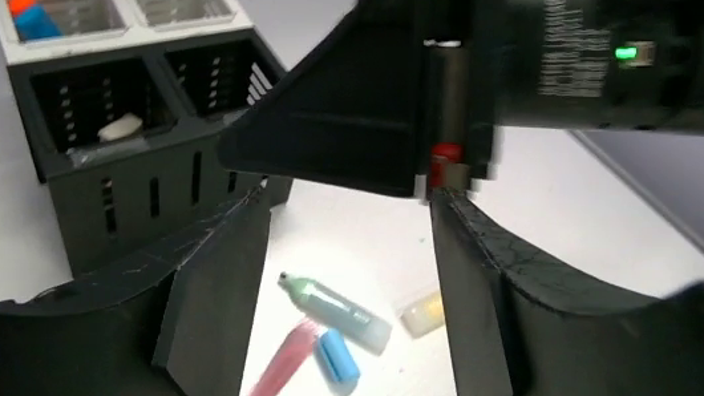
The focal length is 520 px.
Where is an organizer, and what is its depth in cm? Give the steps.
Position in the image: (177, 59)
Endpoints: (24, 129), (274, 56)
Apparent size = √((274 − 24)² + (129 − 56)²) = 260 px
True size ≈ 18.6 cm
Distance = focal length × true size / apparent size = 520 × 18.6 / 260 = 37.2 cm
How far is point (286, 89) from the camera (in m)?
0.179
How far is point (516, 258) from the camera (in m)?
0.091
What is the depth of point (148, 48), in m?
0.399
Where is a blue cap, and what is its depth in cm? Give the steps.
Position in the image: (336, 360)
Endpoints: (323, 334), (347, 381)
Apparent size = √((347 − 323)² + (381 − 334)²) = 53 px
True size ≈ 3.9 cm
Distance = focal length × true size / apparent size = 520 × 3.9 / 53 = 38.3 cm
